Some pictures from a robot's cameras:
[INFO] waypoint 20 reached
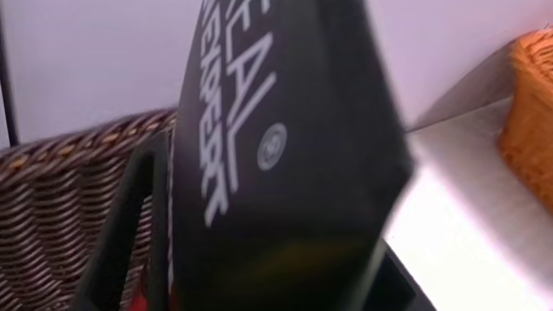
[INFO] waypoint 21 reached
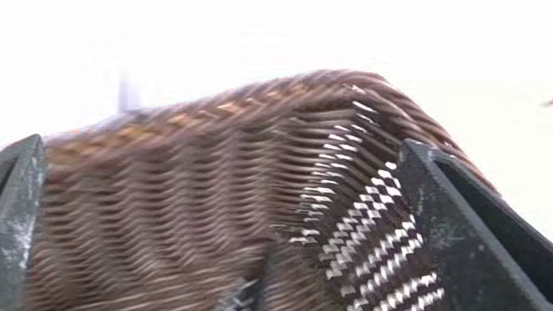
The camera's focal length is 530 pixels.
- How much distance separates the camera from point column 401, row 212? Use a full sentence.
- In this image, the depth of point column 401, row 212 is roughly 253 mm.
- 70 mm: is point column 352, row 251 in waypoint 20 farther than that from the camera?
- no
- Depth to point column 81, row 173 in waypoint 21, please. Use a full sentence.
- Point column 81, row 173 in waypoint 21 sits 196 mm from the camera.
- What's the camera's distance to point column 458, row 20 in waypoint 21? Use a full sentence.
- Point column 458, row 20 in waypoint 21 lies at roughly 280 mm from the camera.
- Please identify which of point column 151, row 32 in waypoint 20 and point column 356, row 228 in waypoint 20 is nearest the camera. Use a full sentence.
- Of point column 151, row 32 in waypoint 20 and point column 356, row 228 in waypoint 20, the one in front from the camera's view is point column 356, row 228 in waypoint 20.
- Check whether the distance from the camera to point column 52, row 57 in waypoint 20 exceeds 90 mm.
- yes
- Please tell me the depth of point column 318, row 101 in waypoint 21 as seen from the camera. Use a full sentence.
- In camera coordinates, point column 318, row 101 in waypoint 21 has a depth of 240 mm.
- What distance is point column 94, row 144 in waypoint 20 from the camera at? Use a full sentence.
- The camera sees point column 94, row 144 in waypoint 20 at a depth of 225 mm.
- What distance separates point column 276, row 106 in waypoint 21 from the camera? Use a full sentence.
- Point column 276, row 106 in waypoint 21 appears at a camera distance of 232 mm.
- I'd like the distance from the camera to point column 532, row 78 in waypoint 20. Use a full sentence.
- Relative to the camera, point column 532, row 78 in waypoint 20 sits at a depth of 394 mm.
